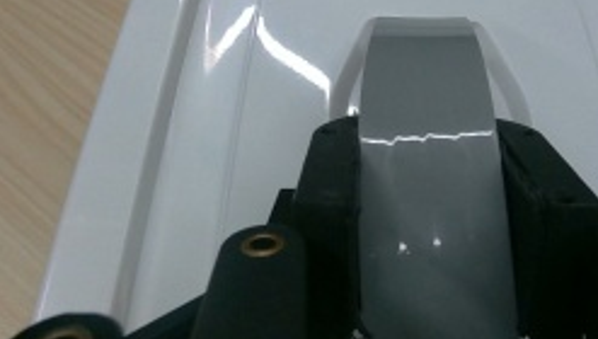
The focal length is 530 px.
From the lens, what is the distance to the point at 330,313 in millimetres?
81

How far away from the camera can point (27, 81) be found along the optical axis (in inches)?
12.23

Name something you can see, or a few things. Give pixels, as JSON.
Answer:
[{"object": "lid", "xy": [165, 90]}, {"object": "flat grey handle", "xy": [422, 78]}]

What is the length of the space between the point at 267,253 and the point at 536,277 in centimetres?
3.9

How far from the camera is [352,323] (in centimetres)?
8.1

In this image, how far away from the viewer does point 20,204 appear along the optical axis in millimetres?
279

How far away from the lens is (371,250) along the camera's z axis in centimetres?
8.5

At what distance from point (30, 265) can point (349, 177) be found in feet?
0.753

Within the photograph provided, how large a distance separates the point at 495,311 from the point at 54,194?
0.820ft

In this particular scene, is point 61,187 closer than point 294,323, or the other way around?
point 294,323

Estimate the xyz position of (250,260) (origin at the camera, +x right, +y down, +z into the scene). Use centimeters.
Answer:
(-0.6, 1.1, 7.0)

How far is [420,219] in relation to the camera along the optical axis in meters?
0.085

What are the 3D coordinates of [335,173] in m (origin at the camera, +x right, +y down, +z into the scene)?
(0.006, 0.000, 0.083)

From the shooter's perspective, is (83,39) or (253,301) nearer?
(253,301)

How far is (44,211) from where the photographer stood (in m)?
0.277

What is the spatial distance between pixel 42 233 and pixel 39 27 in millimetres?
130

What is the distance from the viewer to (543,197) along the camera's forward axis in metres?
0.073

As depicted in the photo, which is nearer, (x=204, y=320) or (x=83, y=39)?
(x=204, y=320)
